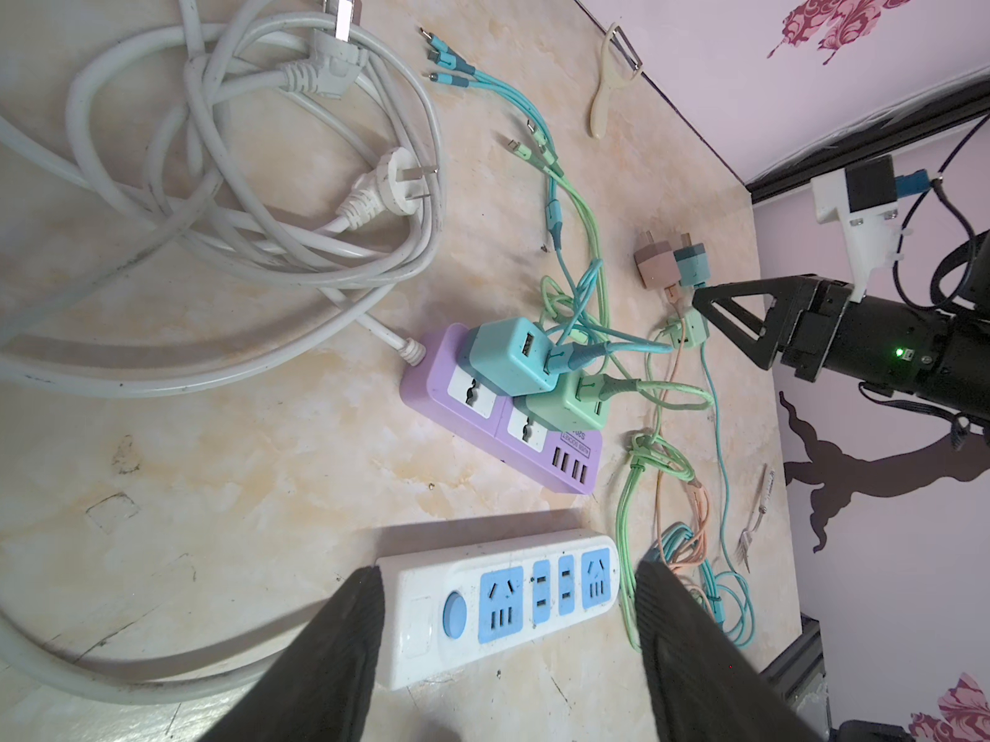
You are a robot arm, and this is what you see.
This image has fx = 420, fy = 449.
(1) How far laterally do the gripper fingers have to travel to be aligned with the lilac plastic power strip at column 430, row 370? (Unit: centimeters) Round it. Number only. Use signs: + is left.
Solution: 4
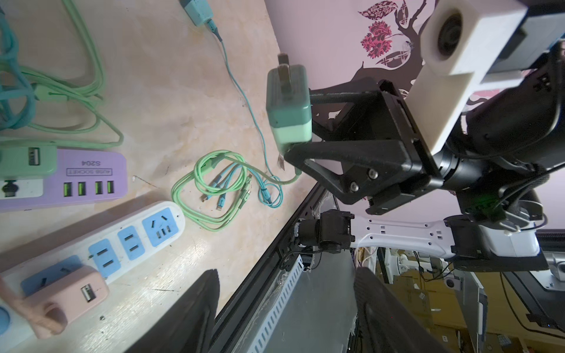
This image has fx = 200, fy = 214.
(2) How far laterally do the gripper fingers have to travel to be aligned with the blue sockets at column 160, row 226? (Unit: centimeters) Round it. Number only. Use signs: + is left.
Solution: 15
